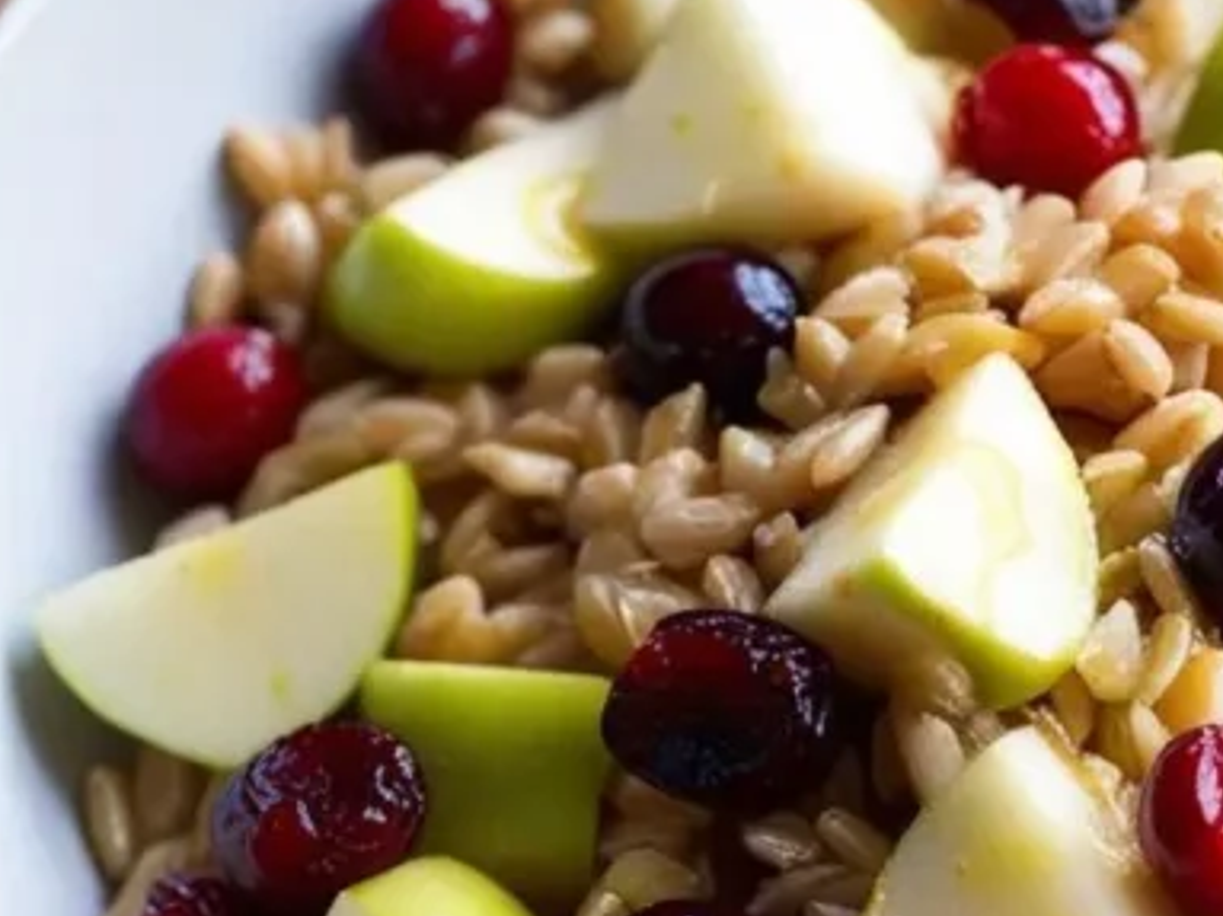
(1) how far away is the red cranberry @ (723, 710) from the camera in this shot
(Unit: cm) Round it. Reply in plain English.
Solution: The red cranberry @ (723, 710) appears at a camera distance of 35cm.
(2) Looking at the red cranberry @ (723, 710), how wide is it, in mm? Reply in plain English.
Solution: The breadth of the red cranberry @ (723, 710) is about 13mm.
